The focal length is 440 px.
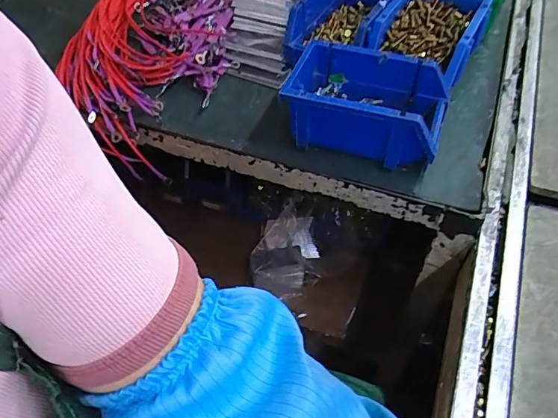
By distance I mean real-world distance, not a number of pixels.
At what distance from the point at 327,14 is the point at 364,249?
44.3 cm

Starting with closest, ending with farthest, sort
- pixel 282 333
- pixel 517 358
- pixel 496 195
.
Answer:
pixel 282 333 < pixel 517 358 < pixel 496 195

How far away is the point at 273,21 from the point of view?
575 mm

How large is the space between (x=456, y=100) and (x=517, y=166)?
114 millimetres

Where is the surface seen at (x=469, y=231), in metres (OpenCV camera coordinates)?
(0.191, 0.022, 0.432)

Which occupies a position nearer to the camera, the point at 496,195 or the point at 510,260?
the point at 510,260

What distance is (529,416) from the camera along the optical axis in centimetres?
32.6

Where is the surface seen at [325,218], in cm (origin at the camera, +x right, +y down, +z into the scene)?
(9.1, 1.9, 85.8)

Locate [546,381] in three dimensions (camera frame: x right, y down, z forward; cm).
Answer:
(21.4, 13.8, 34.1)

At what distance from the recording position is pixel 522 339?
36.3 centimetres

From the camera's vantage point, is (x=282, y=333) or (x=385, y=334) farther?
(x=385, y=334)

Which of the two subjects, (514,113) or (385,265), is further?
(385,265)

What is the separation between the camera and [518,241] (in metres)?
0.423

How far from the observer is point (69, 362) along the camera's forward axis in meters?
0.179

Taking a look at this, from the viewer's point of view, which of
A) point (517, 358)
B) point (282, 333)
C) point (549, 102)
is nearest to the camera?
point (282, 333)

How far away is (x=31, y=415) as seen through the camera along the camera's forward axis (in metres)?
0.184

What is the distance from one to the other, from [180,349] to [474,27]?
1.581 feet

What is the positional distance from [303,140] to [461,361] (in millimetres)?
268

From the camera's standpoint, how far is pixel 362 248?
2.827 feet

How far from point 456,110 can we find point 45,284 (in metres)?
0.495

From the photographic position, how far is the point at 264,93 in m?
0.561

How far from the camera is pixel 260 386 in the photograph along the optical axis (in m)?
0.208

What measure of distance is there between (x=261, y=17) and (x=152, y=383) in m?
0.514
